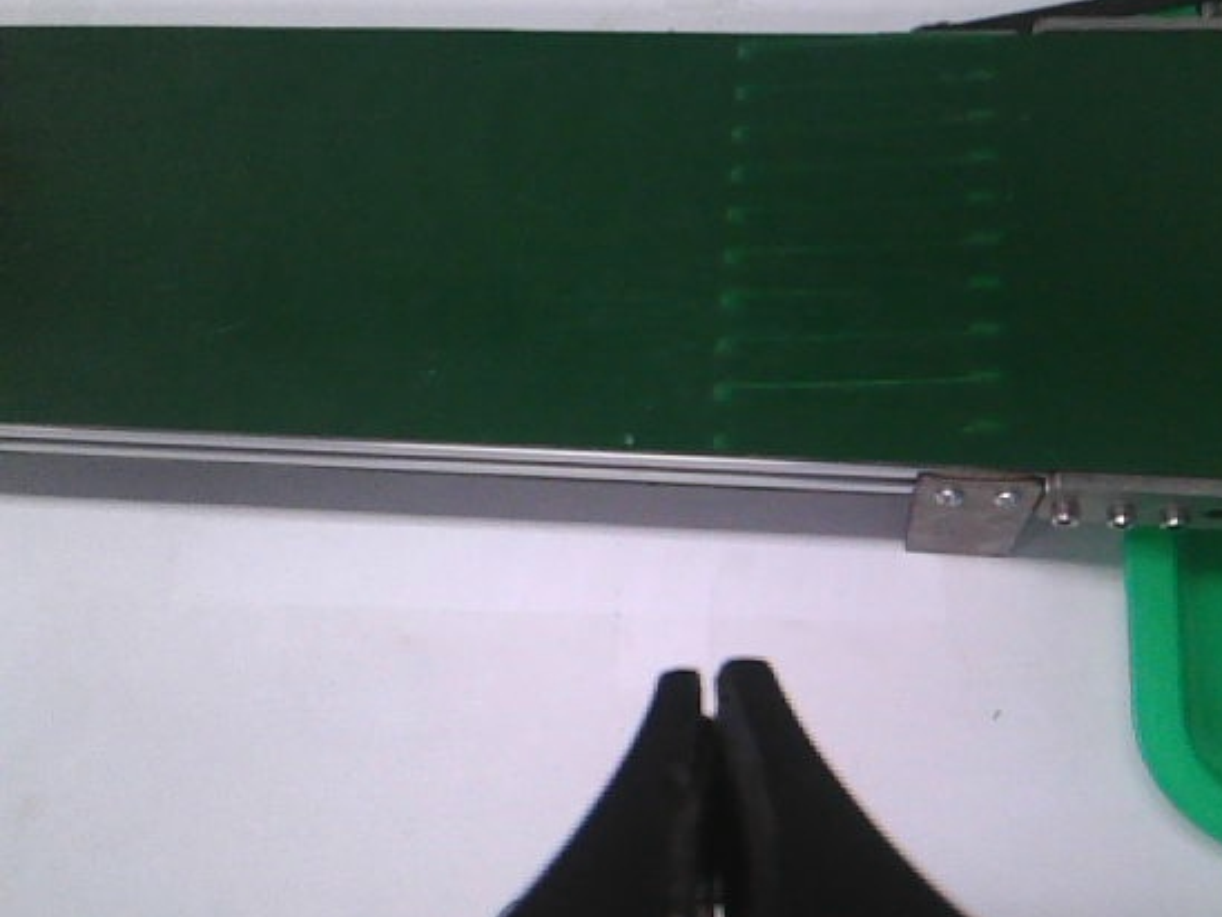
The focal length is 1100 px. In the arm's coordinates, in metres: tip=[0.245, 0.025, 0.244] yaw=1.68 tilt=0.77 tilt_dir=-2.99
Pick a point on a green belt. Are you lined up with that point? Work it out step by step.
Green belt: pixel (447, 233)
Where the gripper would land if lowered straight down: (772, 871)
Offset right in the image ≈ -0.091 m
Offset up in the image ≈ 0.182 m
Image right, in the arm's axes = (cos(yaw), sin(yaw)) = (cos(1.68), sin(1.68)) = (-0.109, 0.994)
Image up, in the arm's axes = (-sin(yaw), cos(yaw)) = (-0.994, -0.109)
Move = offset right × image right + offset up × image up = -0.091 × (-0.109, 0.994) + 0.182 × (-0.994, -0.109) = (-0.171, -0.110) m
Goal = tip + move = (0.245, 0.025) + (-0.171, -0.110) = (0.074, -0.085) m
Length of the move = √((-0.171)² + (-0.110)²) = 0.203 m
Lined up (within 0.02 m)? 0.203 ≥ 0.02, so no
